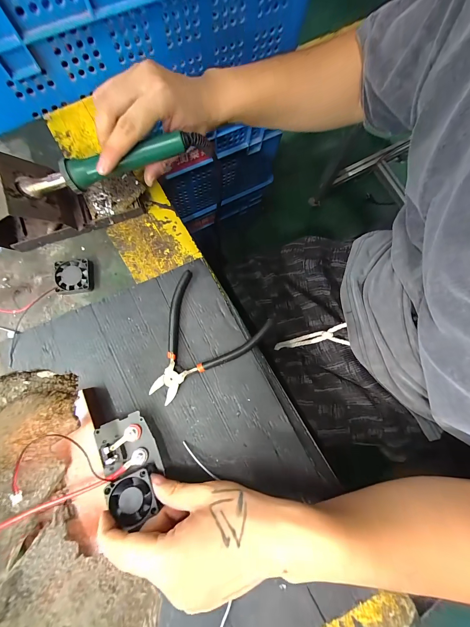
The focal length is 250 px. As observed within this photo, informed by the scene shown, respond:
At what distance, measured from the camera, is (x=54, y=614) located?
0.621ft

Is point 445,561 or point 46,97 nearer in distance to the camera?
point 445,561

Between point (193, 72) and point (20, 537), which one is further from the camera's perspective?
point (193, 72)

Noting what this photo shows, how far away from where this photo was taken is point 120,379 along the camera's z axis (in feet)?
0.949

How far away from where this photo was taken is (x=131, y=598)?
19.7cm

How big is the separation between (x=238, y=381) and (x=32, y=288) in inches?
10.85

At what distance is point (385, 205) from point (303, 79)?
46.86 inches

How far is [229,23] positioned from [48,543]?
68.4 cm

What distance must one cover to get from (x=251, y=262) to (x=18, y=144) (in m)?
0.376

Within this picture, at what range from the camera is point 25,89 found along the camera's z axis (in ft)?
1.098

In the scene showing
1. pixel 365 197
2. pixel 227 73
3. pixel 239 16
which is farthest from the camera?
pixel 365 197

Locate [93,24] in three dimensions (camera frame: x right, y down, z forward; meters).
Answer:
(-0.174, -0.354, 0.306)

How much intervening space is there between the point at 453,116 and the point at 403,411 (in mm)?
342

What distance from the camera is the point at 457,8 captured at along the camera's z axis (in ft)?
0.619

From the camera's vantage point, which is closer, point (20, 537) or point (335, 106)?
point (20, 537)

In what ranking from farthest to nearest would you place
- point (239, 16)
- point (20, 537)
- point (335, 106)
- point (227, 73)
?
point (239, 16) → point (335, 106) → point (227, 73) → point (20, 537)

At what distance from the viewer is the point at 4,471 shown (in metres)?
0.217

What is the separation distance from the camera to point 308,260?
1.389ft

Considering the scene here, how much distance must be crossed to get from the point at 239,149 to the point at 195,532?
0.710m

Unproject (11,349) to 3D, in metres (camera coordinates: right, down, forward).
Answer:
(-0.260, 0.042, 0.290)

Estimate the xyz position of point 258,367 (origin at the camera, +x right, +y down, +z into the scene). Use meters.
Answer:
(0.029, 0.065, 0.297)

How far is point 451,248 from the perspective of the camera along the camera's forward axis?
0.224 meters

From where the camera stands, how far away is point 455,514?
0.725 feet
